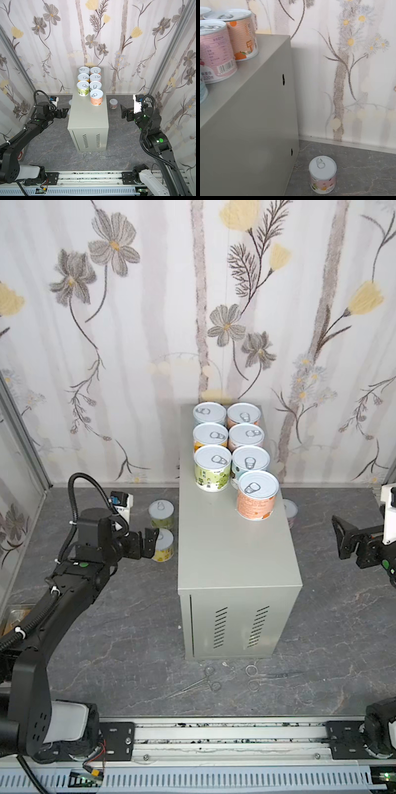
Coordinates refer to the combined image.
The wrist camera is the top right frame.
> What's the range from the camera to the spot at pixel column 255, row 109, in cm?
31.5 centimeters
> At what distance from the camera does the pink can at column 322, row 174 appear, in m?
0.482 meters
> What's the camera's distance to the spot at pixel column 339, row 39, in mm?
539 millimeters
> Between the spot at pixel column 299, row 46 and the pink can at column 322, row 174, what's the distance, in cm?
34.9 centimeters
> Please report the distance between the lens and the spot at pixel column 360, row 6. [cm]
48.6 centimeters
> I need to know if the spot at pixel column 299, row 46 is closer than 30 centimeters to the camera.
No
